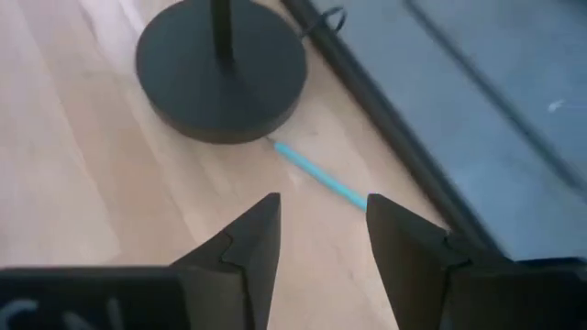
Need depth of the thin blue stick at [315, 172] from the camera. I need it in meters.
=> ~0.262m.
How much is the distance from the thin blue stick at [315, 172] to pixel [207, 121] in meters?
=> ~0.101m.
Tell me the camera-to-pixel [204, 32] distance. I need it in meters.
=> ~0.267m.
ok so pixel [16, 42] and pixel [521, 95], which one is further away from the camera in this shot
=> Pixel [521, 95].
